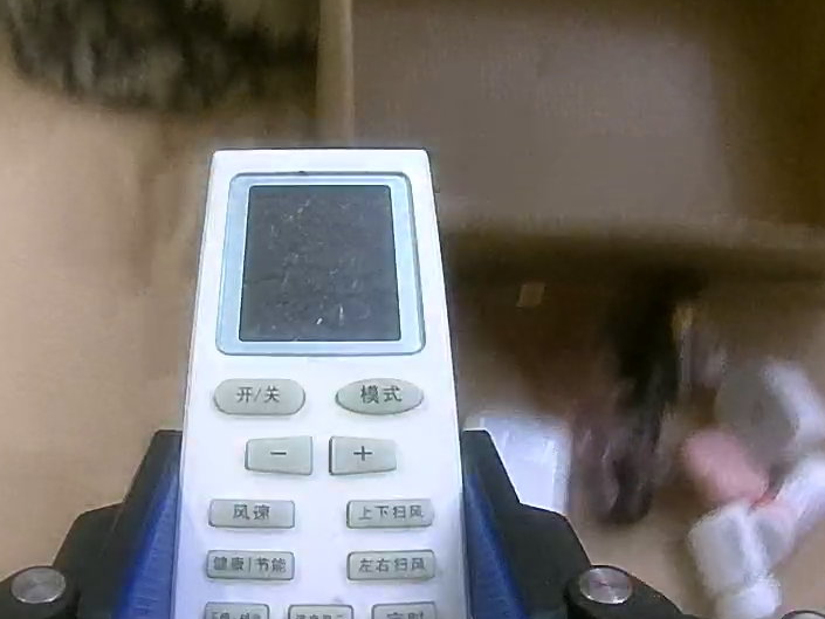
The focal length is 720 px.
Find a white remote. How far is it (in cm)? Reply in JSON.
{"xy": [317, 585], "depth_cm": 9.4}
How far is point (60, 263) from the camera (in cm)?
29.1
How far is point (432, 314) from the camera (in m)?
0.118
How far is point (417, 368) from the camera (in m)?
0.113
